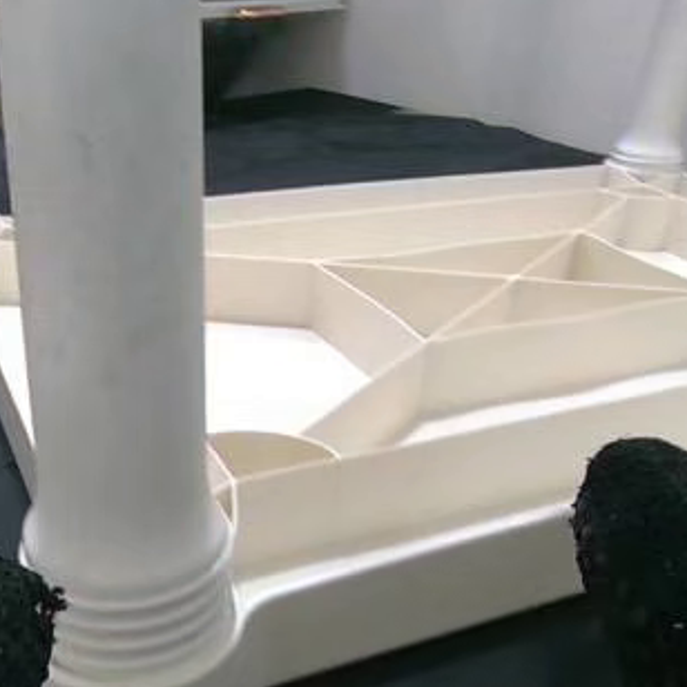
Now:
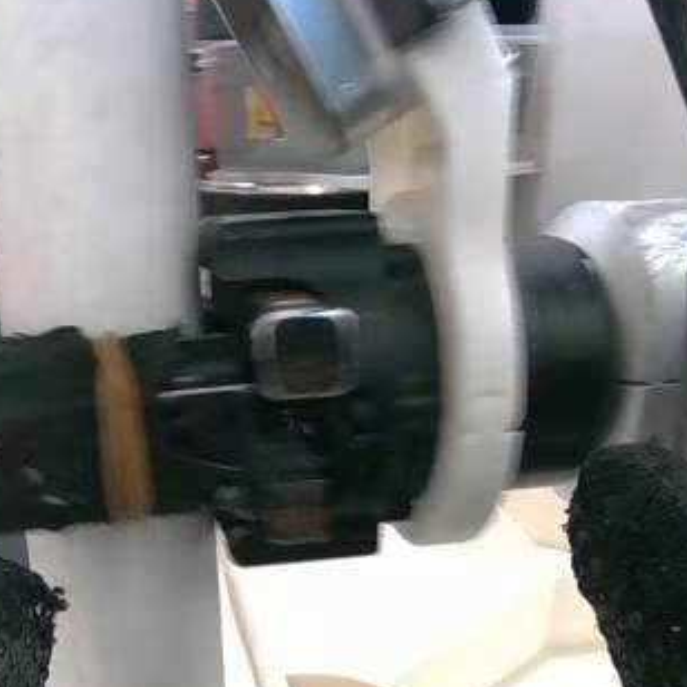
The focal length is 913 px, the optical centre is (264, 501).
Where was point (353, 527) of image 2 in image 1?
moved
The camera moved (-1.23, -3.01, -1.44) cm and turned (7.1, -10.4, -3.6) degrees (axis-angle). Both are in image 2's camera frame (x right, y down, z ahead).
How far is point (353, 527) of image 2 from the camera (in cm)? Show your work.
Match in image 1: it moved, so can't triangulate
Estimated depth ~ 15.3 cm
